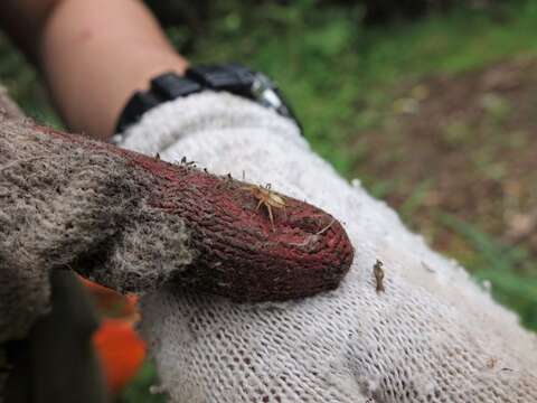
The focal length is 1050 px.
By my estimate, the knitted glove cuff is 34.9 centimetres from the camera.
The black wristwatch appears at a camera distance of 36.5 centimetres.
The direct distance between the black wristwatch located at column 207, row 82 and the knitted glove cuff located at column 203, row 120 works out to 2.1 centimetres.
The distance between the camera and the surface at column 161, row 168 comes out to 29.6 centimetres.
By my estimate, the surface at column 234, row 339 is 29.8 centimetres from the camera.
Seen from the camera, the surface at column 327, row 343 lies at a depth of 29.5 centimetres.
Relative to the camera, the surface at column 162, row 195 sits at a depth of 28.9 centimetres.
